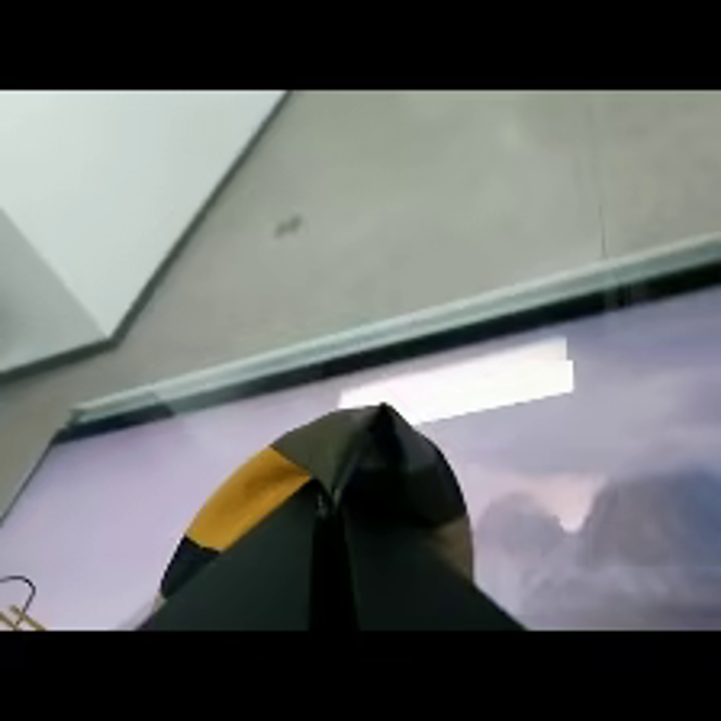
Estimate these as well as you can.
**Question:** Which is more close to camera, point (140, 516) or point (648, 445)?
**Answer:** point (648, 445)

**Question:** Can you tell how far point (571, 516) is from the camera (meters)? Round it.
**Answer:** 0.72 m

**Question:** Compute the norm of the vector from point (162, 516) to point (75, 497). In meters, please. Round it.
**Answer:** 0.22 m

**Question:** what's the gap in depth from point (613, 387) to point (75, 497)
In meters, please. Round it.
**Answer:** 0.35 m

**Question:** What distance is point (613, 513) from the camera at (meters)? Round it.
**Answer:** 0.70 m

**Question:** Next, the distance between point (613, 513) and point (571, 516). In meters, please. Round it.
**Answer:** 0.04 m

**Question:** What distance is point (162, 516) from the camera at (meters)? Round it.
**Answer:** 1.03 m

